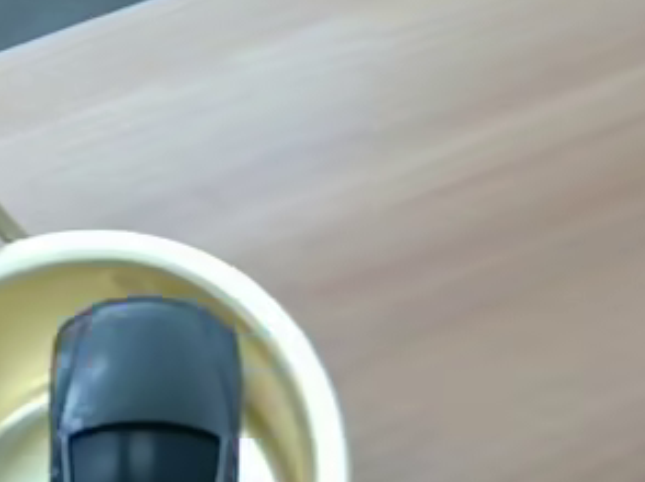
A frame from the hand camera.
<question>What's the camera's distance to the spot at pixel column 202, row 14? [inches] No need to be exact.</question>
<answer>17</answer>
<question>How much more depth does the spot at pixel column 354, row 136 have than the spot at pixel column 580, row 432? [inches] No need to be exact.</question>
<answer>3</answer>
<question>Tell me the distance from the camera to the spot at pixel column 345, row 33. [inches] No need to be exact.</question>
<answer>16</answer>
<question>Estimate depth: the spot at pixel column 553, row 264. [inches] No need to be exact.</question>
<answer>13</answer>
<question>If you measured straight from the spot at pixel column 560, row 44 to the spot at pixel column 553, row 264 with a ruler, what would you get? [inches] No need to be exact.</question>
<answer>5</answer>
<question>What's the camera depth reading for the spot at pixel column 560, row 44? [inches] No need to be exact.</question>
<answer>16</answer>
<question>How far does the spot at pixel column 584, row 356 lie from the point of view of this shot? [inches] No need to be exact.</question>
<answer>12</answer>
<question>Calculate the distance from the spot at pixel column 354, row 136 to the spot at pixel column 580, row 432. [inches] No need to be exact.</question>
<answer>6</answer>
